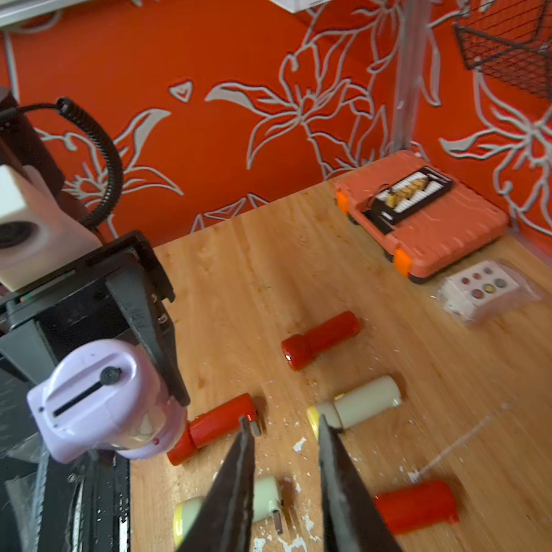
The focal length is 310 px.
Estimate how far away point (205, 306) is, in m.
0.58
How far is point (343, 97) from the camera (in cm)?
70.1
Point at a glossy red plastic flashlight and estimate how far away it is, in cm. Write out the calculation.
Location: (304, 346)
Edges: (285, 358), (356, 318)
Size in pixels = sqrt((356 - 285)^2 + (358 - 318)^2) = 81 px
Actual size ≈ 12.4 cm
Distance = focal length * actual size / size in pixels = 310 * 12.4 / 81 = 47.5 cm
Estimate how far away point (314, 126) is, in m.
0.72
